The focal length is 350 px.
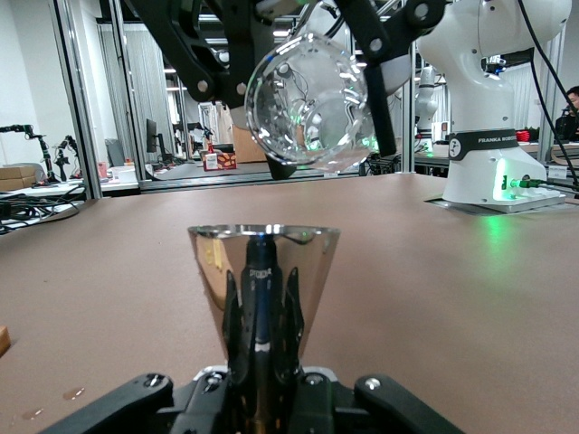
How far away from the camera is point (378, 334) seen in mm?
279

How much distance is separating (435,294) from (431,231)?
0.241 m

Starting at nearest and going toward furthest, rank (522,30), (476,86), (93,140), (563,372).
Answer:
(563,372)
(522,30)
(476,86)
(93,140)

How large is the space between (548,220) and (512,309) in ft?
1.226

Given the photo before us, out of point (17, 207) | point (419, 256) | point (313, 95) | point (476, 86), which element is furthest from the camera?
point (17, 207)

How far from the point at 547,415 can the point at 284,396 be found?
0.174 meters

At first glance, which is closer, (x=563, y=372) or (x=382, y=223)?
(x=563, y=372)

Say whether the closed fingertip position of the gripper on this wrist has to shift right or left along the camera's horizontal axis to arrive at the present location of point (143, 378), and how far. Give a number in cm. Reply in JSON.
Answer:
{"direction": "left", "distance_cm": 3.6}

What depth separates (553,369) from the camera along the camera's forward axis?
0.227 meters

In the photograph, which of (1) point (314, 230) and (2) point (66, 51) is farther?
(2) point (66, 51)

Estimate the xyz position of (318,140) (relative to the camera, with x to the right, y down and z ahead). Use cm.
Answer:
(1.5, -4.5, 19.9)

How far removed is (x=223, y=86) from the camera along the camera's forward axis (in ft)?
0.682

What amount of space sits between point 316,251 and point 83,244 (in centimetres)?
64.3

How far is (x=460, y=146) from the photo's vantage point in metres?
0.681

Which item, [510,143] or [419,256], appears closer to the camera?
[419,256]

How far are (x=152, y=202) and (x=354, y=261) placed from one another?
79.8 centimetres

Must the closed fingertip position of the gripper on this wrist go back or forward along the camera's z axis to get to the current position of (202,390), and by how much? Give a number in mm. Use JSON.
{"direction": "back", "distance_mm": 56}

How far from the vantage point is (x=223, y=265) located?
9.7 cm

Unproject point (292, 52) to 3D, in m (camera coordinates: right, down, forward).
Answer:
(0.000, -0.089, 0.184)

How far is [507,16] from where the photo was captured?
20.85 inches

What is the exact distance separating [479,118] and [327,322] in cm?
54.2

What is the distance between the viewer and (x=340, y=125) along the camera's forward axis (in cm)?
20.0

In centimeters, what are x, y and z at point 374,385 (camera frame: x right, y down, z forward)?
(2.4, 4.9, 10.3)

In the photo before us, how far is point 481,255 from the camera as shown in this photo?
1.446 feet

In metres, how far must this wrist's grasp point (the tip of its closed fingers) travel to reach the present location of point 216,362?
0.113

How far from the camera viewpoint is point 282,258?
95 mm

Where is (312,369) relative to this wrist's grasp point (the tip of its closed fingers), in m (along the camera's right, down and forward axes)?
(0.017, -0.011, -0.044)
